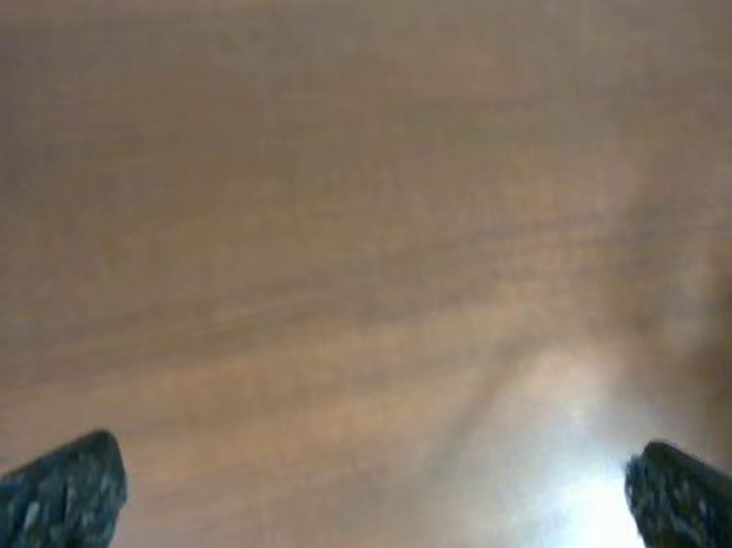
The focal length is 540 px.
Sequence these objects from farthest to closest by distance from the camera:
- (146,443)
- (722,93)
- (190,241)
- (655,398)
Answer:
(722,93) → (655,398) → (190,241) → (146,443)

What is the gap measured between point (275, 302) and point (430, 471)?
166mm

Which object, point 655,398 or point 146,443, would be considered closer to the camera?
point 146,443

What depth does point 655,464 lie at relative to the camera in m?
0.09

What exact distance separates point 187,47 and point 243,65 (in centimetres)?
4.4

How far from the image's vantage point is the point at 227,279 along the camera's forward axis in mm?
391

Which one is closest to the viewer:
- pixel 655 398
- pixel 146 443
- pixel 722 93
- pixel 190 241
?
pixel 146 443

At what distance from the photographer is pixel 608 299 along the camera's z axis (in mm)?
434

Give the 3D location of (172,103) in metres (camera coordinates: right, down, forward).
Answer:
(-0.146, -0.129, 0.411)

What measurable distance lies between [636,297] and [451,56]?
25.8cm

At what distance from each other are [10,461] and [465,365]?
1.018 feet

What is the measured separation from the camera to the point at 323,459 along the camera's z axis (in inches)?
14.82

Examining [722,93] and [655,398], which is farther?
[722,93]

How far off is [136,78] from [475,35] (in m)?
0.28

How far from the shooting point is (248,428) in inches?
14.68

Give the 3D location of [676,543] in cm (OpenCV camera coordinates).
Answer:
(4.9, 4.3, 8.2)

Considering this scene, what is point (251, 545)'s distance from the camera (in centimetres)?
35.9

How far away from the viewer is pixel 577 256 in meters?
0.44

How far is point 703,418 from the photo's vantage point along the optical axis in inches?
16.80

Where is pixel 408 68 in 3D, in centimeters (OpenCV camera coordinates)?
(3.6, -17.2, 44.8)

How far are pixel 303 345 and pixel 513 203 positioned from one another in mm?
205

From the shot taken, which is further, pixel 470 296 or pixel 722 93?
pixel 722 93

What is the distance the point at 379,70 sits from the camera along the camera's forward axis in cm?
44.3
